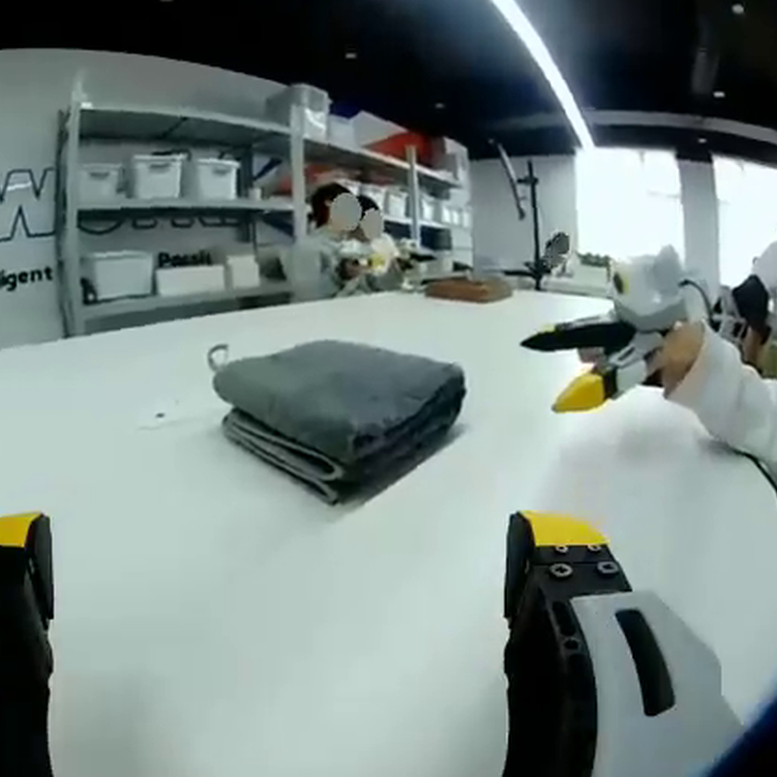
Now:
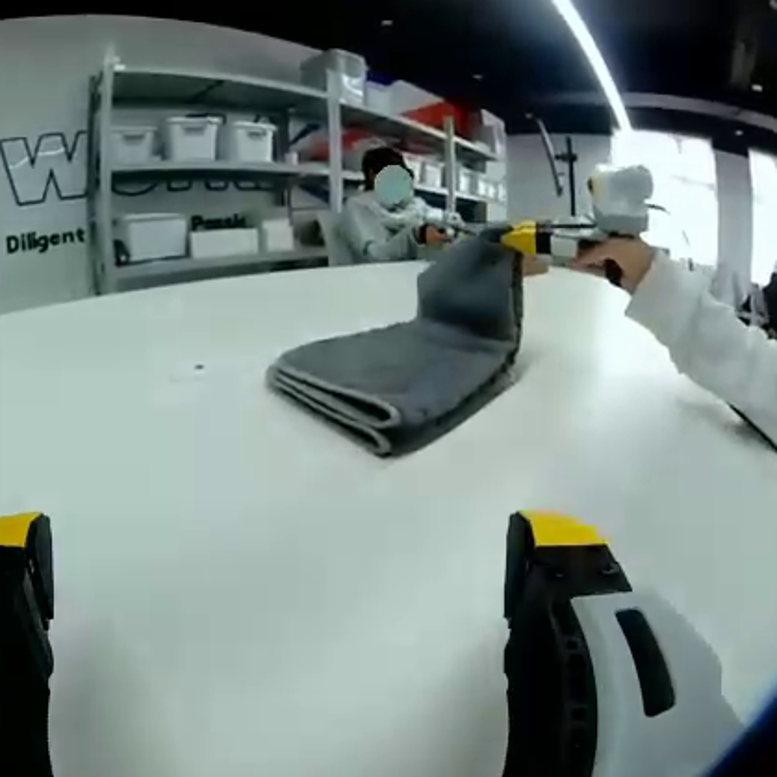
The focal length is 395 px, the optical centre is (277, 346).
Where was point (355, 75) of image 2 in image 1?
[318, 109]
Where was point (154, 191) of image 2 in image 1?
[121, 229]
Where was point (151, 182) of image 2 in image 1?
[117, 220]
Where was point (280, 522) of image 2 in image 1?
[242, 561]
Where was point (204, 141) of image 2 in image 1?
[169, 179]
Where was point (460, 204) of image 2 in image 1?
[425, 232]
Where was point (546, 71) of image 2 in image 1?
[507, 96]
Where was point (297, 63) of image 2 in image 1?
[262, 99]
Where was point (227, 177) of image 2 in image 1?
[192, 214]
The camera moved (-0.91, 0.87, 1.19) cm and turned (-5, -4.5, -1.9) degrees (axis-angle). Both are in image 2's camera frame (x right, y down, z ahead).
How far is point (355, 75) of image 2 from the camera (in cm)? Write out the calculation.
Same point in image 1: (318, 109)
Lens distortion: too large to triangulate
Depth ~ 241.6 cm
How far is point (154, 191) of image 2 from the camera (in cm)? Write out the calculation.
Same point in image 1: (121, 229)
Lens distortion: too large to triangulate
Depth ~ 244.0 cm
